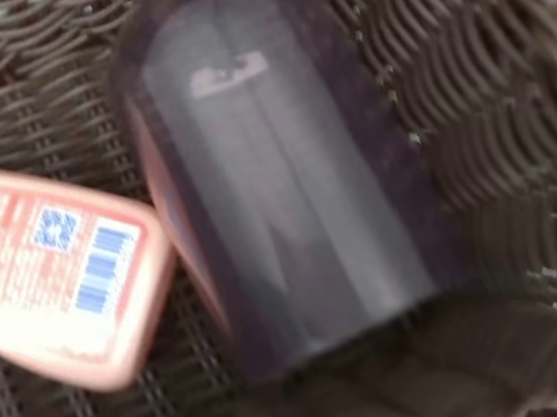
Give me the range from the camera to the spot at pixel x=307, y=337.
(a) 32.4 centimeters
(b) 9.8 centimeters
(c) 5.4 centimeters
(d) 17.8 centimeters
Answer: d
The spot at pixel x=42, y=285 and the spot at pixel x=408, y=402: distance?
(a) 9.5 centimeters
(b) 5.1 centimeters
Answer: a
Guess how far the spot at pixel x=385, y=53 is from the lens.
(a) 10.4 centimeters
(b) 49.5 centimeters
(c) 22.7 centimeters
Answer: c
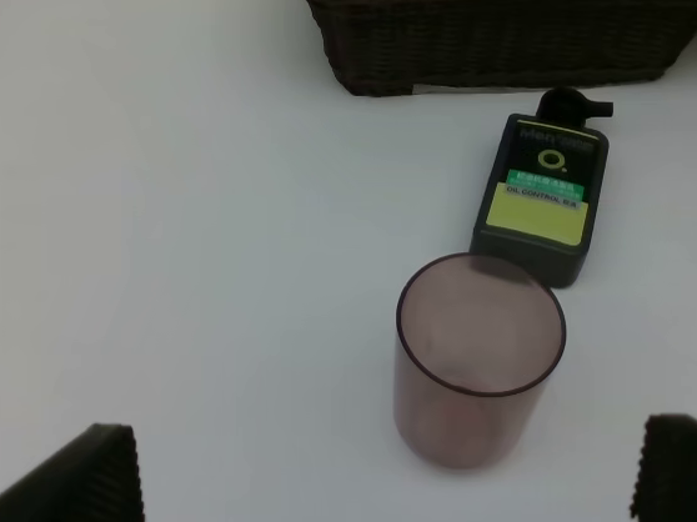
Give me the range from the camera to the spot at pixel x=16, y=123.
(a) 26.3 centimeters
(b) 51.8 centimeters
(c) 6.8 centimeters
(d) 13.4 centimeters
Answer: b
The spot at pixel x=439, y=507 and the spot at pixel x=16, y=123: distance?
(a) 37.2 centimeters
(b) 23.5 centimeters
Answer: a
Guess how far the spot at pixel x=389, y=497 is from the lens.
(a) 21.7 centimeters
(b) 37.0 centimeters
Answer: b
